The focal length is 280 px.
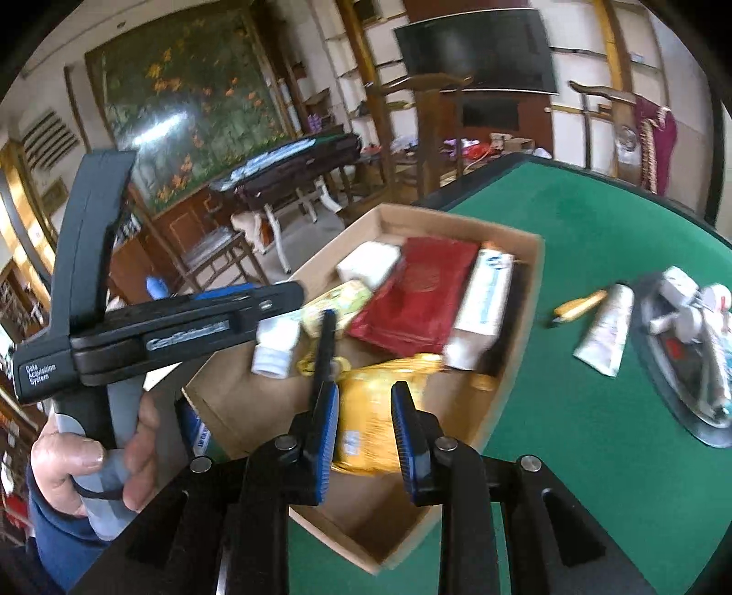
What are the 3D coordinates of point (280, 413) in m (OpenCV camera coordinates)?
(-0.062, 0.073, 0.201)

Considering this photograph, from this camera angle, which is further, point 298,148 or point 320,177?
point 320,177

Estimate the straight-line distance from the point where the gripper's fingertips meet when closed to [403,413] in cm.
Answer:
3.9

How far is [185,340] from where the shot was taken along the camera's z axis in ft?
0.31

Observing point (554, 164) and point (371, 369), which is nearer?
point (371, 369)

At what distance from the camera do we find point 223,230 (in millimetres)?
1591

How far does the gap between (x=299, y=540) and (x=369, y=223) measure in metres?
0.33

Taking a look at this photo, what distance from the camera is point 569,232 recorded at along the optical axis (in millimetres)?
282

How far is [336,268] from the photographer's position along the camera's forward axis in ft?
1.01

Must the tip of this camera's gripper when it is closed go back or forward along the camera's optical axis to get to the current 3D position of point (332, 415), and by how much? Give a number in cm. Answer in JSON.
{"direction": "back", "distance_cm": 3.4}

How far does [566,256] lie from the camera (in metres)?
0.25

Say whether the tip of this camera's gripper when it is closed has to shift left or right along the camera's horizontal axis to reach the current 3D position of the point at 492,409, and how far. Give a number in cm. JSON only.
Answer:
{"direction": "right", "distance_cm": 7.0}

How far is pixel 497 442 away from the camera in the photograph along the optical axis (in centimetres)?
15.3

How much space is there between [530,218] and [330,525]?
0.41m

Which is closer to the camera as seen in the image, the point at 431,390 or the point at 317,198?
the point at 431,390

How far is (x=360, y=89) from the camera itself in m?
2.17

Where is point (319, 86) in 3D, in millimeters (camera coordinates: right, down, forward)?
(-491, -2685, 2443)

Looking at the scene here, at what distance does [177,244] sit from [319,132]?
1.93 metres

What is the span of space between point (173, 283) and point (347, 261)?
8.696 ft

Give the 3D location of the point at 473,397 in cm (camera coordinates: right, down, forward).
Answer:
(7.6, 5.5, 17.5)

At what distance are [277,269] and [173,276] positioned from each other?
3.945 feet

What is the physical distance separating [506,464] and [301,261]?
1970 mm

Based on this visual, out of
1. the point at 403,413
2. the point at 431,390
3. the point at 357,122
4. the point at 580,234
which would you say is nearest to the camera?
the point at 403,413

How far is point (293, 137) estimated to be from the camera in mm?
2698

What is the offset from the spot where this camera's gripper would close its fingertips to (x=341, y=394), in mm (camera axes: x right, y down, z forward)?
(-14, 11, 38)

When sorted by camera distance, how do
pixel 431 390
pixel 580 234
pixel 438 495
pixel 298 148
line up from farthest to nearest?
pixel 298 148, pixel 580 234, pixel 431 390, pixel 438 495

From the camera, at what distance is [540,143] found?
4.891ft
